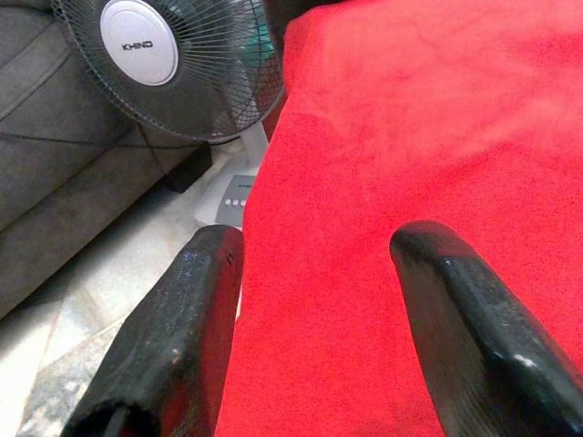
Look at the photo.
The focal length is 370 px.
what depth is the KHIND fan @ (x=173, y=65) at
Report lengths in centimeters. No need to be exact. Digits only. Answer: 45
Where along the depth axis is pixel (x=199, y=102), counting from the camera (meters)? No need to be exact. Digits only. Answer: 0.50
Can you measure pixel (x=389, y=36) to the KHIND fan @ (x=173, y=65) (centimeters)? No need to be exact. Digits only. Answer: 31
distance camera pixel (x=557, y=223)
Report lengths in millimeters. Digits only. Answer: 166
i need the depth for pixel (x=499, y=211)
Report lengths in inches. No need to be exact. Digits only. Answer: 7
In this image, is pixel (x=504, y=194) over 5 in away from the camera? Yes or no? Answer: yes
